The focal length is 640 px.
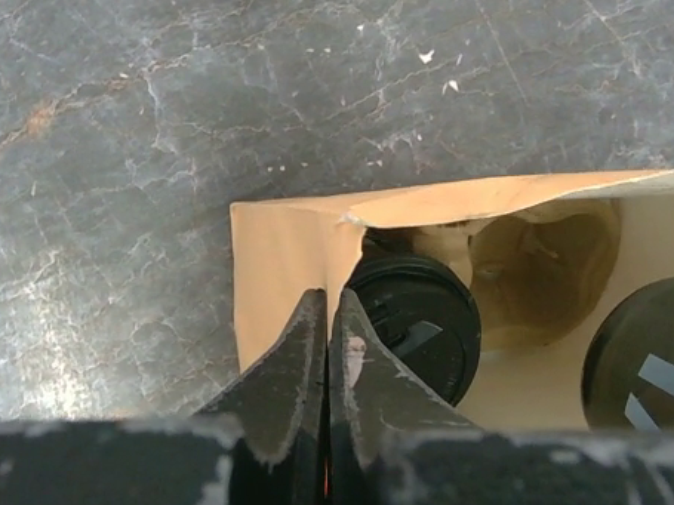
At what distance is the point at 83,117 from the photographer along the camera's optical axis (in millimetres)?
347

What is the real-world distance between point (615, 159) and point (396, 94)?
0.547 feet

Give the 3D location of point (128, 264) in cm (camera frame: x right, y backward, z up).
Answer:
(-11.6, -35.5, -0.6)

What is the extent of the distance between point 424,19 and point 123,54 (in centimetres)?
18.5

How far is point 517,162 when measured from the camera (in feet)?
1.380

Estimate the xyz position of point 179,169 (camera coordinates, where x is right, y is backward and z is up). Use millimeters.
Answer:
(-89, -362, 47)

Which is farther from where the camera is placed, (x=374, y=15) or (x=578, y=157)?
(x=578, y=157)

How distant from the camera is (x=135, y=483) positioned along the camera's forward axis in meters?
0.032

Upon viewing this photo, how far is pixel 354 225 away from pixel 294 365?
0.150ft

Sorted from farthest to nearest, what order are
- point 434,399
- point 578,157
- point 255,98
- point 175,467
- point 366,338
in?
point 578,157 > point 255,98 > point 366,338 > point 434,399 > point 175,467

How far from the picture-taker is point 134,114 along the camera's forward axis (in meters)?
0.355

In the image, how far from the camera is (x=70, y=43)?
344mm

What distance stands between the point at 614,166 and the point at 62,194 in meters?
0.356

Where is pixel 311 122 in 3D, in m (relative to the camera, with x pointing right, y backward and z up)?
(-0.015, -0.382, 0.078)

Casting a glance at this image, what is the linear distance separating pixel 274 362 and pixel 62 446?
0.068 meters

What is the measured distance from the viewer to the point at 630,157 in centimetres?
44.5

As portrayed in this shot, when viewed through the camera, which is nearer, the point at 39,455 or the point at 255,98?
the point at 39,455

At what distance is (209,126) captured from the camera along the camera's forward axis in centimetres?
36.6

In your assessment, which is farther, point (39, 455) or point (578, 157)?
point (578, 157)

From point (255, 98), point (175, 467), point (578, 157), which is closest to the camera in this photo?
point (175, 467)

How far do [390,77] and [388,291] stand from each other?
0.184m

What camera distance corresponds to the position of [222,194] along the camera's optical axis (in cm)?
36.9

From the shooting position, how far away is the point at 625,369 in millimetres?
191
